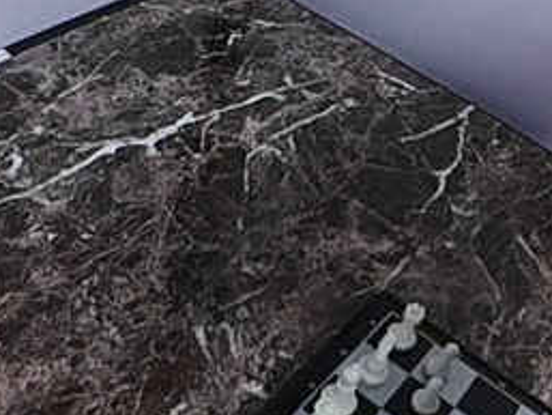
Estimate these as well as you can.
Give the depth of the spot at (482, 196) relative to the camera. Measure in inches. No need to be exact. 22 inches
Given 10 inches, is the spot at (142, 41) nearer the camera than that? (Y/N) N
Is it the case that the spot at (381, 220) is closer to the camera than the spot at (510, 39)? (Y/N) Y
